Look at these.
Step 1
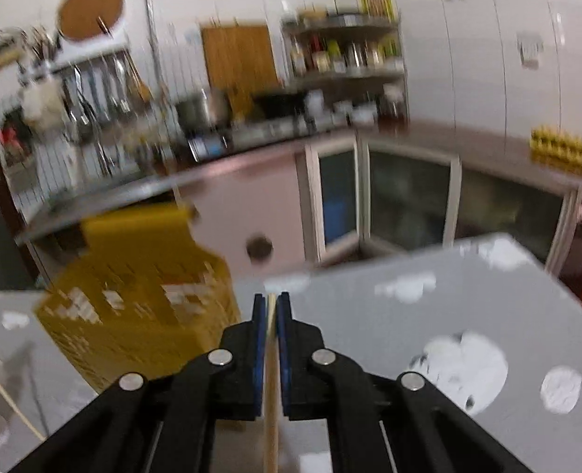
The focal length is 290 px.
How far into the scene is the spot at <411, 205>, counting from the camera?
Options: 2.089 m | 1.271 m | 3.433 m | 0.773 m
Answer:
1.271 m
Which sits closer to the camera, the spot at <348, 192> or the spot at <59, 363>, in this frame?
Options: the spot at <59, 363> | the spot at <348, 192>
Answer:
the spot at <59, 363>
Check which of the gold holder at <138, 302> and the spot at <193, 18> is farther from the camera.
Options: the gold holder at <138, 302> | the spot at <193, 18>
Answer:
the spot at <193, 18>
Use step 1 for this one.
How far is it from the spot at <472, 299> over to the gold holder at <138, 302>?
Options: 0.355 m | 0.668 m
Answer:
0.355 m
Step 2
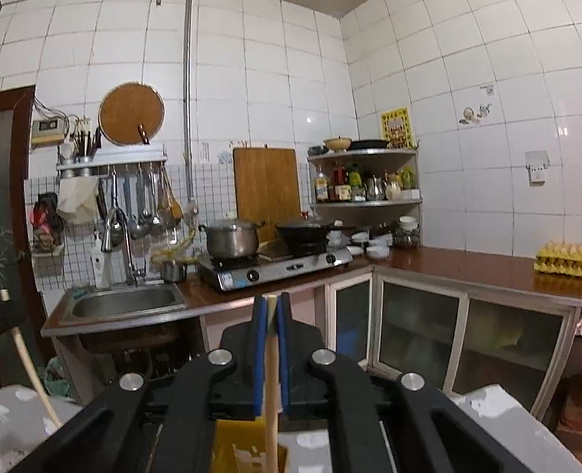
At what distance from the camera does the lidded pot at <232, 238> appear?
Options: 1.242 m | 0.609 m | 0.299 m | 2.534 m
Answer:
1.242 m
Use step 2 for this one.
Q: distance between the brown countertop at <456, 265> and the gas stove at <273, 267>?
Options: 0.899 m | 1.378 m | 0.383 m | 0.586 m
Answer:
0.899 m
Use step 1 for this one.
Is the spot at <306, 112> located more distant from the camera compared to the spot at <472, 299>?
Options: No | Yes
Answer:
Yes
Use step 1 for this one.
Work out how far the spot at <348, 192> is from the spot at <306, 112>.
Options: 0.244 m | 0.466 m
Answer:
0.466 m
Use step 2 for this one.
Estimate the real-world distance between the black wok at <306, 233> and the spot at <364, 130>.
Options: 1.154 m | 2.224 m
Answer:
1.154 m
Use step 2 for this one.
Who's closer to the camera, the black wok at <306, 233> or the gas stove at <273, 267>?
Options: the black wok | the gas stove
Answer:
the gas stove
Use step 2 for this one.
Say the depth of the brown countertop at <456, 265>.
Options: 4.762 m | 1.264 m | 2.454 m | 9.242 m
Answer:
1.264 m
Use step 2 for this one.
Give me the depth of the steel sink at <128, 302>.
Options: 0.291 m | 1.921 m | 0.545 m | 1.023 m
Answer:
1.023 m
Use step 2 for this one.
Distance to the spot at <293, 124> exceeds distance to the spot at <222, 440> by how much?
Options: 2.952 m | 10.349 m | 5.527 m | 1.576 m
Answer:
1.576 m
